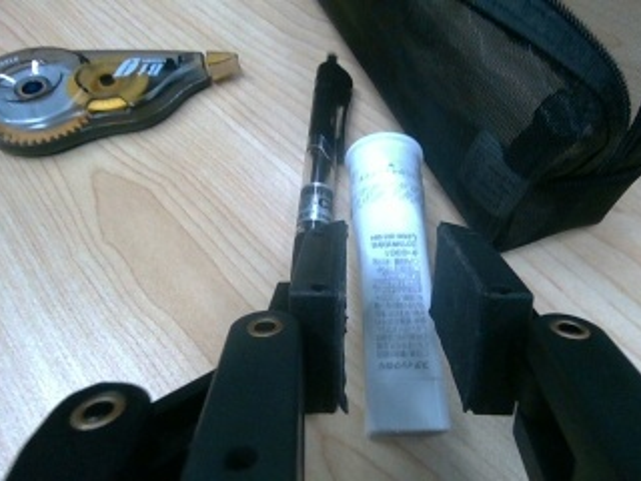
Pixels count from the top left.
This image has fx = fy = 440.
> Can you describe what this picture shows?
A black gripper's two jaws are on either side of a white tube on a light wooden surface, with a pen, a correction tape and a dark zippered pouch nearby.
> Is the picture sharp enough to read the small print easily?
No, the image is a bit soft and grainy, so the small print is hard to read.
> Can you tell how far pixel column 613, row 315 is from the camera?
13.1cm
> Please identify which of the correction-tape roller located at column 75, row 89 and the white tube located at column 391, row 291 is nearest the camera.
the white tube
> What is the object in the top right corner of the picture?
It is a black mesh pouch with a zipper.
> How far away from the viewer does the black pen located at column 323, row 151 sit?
15.8cm
